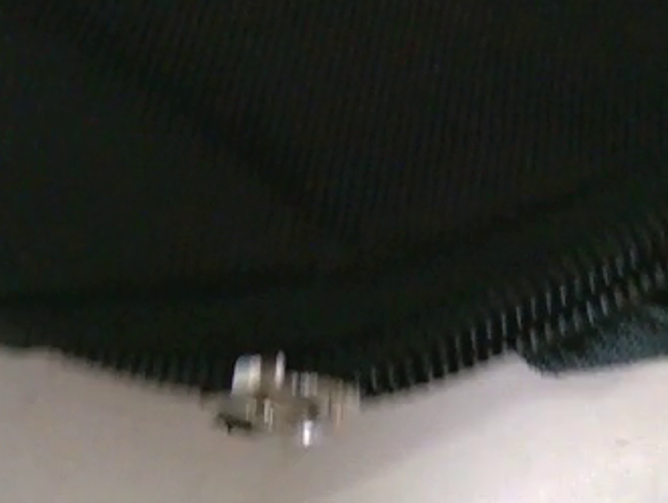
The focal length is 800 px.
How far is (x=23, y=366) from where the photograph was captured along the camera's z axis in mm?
142

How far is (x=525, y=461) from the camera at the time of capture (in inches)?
6.09

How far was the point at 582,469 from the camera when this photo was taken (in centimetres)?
15.6

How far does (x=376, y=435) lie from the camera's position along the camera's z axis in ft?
0.495

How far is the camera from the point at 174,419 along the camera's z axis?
0.480ft

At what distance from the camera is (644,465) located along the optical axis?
15.7 cm

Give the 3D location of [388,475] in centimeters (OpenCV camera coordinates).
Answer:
(1.1, 4.3, 15.2)

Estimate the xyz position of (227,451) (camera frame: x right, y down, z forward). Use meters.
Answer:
(-0.020, 0.037, 0.148)

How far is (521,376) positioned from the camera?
0.152 metres

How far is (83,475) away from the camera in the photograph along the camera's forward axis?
0.146 m

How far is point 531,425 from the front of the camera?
0.154 meters
